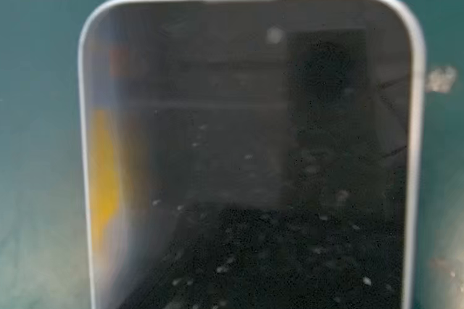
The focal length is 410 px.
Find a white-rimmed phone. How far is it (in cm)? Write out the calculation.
Location: (252, 164)
Opposite edges: (87, 222), (415, 222)
Size in pixels = 415 - 87 = 328 px
Actual size ≈ 7.3 cm
Depth = focal length * actual size / size in pixels = 410 * 7.3 / 328 = 9.1 cm
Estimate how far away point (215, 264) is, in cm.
9.2
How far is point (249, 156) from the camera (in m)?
0.088
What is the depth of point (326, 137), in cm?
8.5
